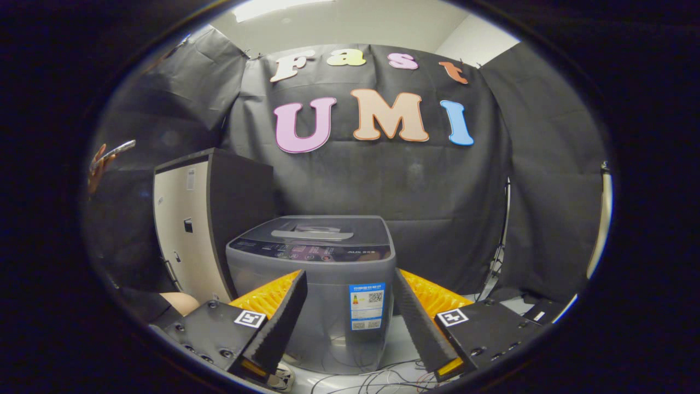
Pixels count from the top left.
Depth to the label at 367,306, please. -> 29.6 cm
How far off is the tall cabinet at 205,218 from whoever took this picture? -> 29.8 cm
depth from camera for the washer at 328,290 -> 28.6 cm
